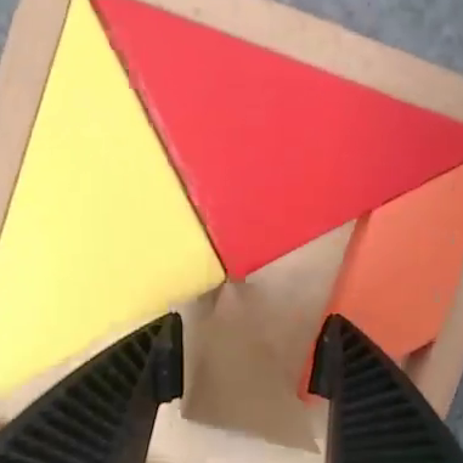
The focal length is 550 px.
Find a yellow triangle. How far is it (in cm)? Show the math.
Location: (86, 208)
Endpoints: (9, 202), (223, 268)
Apparent span = √((223 − 9)² + (268 − 202)²) = 224 px
Physical span ≈ 5.0 cm
Depth = focal length × physical span ÷ apparent span = 550 × 5.0 ÷ 224 = 12.3 cm
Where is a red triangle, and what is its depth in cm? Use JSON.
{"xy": [280, 135], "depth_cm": 12.6}
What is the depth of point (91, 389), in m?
0.10
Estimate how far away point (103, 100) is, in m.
0.12
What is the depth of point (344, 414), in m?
0.09
